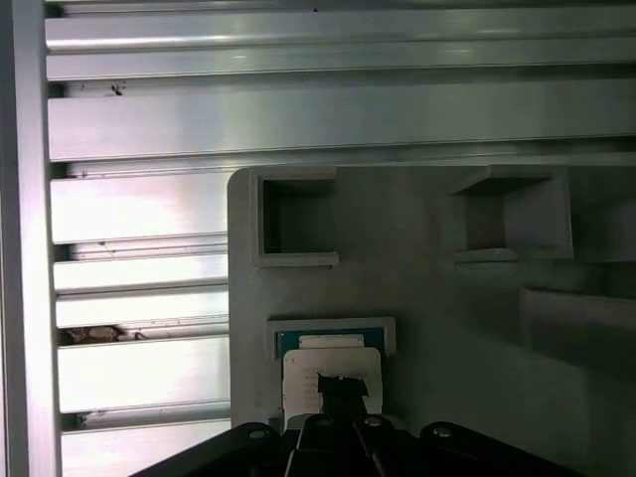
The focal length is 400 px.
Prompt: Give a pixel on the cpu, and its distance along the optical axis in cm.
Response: (301, 372), 17.0cm

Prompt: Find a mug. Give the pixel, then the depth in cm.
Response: There isn't a mug in this view.

